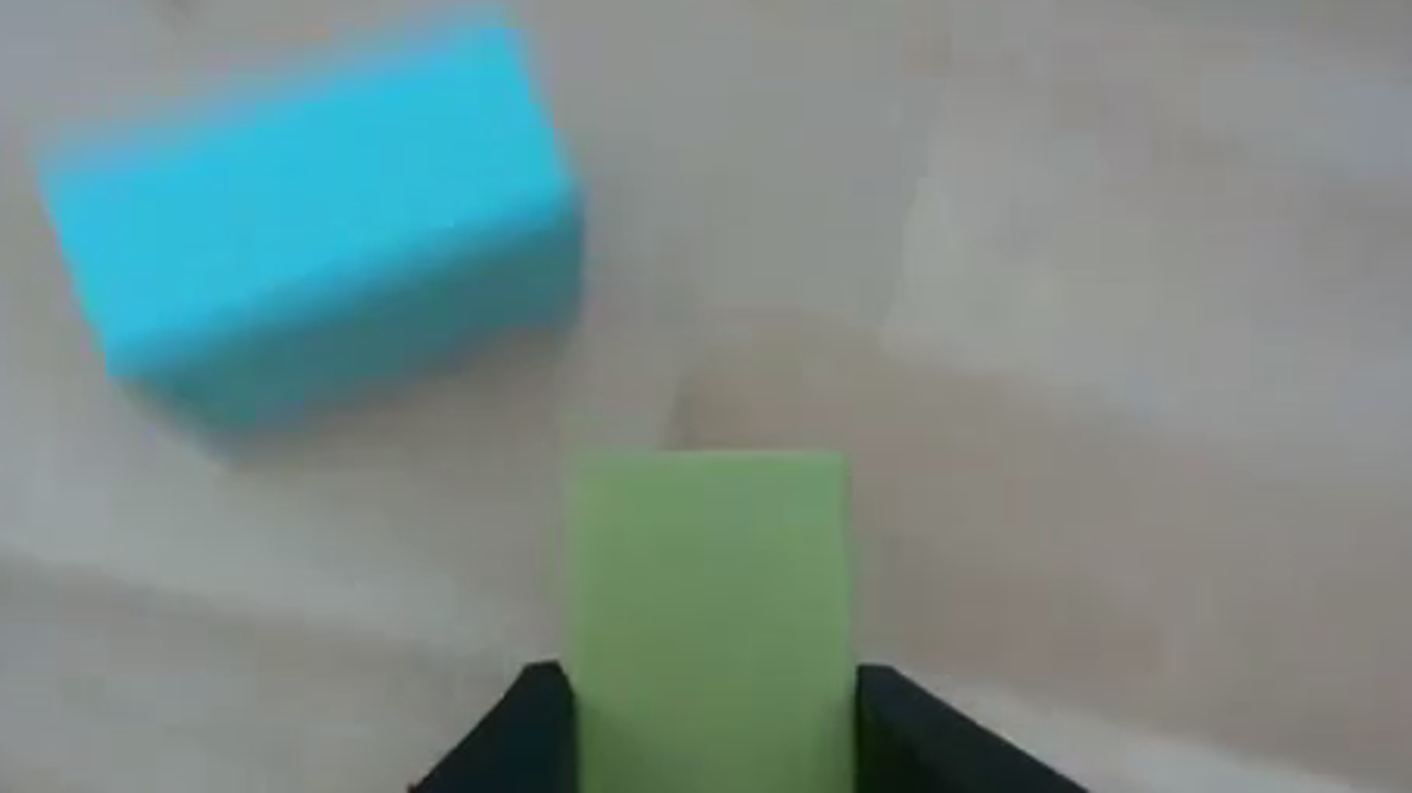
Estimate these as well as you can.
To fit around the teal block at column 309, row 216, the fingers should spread 1.5 inches.
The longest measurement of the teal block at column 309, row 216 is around 2.4 inches.
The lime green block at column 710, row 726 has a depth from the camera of 4.1 inches.
